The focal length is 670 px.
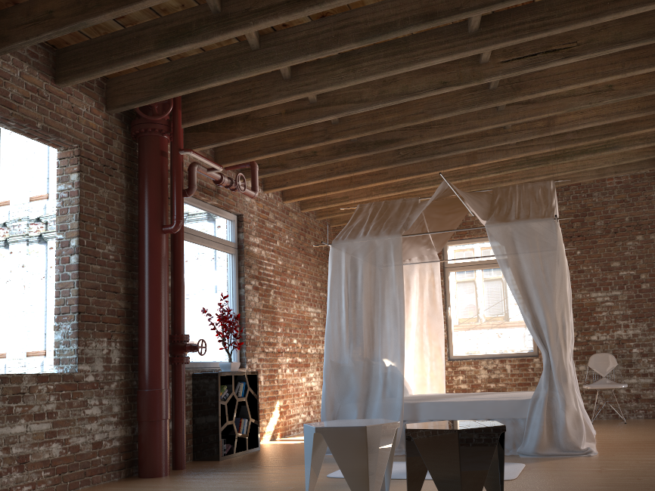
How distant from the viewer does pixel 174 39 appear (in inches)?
194

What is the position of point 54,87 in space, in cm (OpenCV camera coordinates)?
(-210, -121, 527)

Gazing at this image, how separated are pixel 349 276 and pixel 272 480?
228 centimetres

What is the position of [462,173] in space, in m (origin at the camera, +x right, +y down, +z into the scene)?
(1.77, -0.95, 8.80)

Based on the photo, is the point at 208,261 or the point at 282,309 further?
the point at 282,309

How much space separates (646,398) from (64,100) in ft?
25.5

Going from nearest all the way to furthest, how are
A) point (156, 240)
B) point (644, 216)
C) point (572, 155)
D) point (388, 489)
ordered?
point (388, 489), point (156, 240), point (572, 155), point (644, 216)

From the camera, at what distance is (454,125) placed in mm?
7109

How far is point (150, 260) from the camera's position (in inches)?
226

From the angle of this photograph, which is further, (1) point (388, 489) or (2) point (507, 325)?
(2) point (507, 325)

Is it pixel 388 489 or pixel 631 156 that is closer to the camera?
pixel 388 489

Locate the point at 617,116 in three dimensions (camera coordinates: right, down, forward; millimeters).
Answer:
(3062, -1361, 7079)

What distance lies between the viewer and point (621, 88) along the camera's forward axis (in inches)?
258

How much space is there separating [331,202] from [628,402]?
4853 millimetres

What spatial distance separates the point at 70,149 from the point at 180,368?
2.08m

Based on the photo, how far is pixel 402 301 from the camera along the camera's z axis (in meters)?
6.40

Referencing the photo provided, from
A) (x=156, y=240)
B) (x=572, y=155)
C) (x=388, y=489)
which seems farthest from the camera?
(x=572, y=155)

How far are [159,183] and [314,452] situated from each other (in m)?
2.89

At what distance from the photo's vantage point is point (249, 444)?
709 centimetres

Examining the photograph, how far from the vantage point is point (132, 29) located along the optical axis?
508 centimetres

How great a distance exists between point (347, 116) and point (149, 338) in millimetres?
3002

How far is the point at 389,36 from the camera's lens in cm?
500

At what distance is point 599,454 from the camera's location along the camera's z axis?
5586 mm
